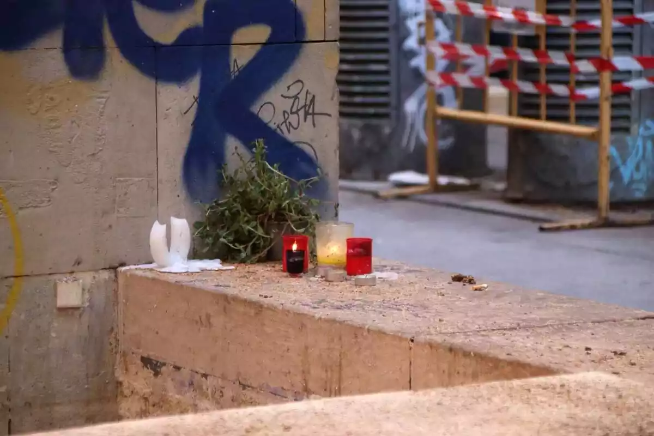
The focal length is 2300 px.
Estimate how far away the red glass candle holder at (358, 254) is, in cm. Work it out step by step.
Edge pixels: (358, 237), (358, 275)
Real size ≈ 13.9 cm
Apparent size = 275 - 237 = 38 px
Depth = focal length * real size / apparent size = 2300 * 13.9 / 38 = 841.3 cm
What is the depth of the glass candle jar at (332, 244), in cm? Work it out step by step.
Edge pixels: (334, 221), (335, 267)
Real size ≈ 17.5 cm
Apparent size = sqrt((335 - 334)^2 + (267 - 221)^2) = 46 px
Depth = focal length * real size / apparent size = 2300 * 17.5 / 46 = 875.0 cm
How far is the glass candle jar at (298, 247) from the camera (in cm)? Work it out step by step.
Edge pixels: (289, 234), (289, 272)
Real size ≈ 13.9 cm
Apparent size = 272 - 234 = 38 px
Depth = focal length * real size / apparent size = 2300 * 13.9 / 38 = 841.3 cm
